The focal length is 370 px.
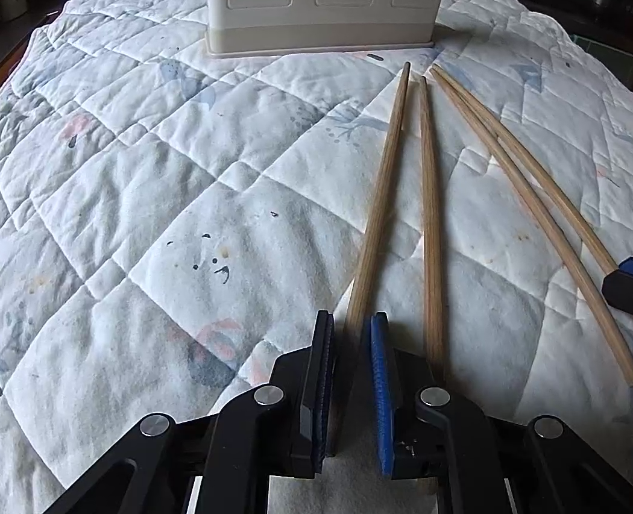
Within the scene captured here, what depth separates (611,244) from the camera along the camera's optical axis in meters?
0.158

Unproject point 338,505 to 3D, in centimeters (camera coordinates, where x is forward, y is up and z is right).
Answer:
(9.4, -7.5, 0.5)

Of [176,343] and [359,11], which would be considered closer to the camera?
[176,343]

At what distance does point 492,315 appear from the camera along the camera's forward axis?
0.435 ft

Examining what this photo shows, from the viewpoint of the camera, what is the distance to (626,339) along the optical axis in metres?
0.126

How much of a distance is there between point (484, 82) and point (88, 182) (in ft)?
0.919

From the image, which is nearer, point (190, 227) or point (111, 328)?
point (111, 328)

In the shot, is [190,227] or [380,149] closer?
[190,227]

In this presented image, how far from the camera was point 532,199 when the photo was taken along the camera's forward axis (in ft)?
0.546

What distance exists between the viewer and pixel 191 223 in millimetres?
150

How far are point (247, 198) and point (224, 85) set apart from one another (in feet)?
0.331

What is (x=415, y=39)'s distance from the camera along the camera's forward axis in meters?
0.265

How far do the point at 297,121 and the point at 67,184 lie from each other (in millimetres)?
131

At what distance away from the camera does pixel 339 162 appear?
0.176 m

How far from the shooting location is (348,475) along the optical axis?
0.100 meters

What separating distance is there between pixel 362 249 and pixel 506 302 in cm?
6.3

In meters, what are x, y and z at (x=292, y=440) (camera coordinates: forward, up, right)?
(0.069, -0.037, -0.006)

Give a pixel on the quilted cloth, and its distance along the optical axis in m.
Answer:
[120, 215], 0.151 m
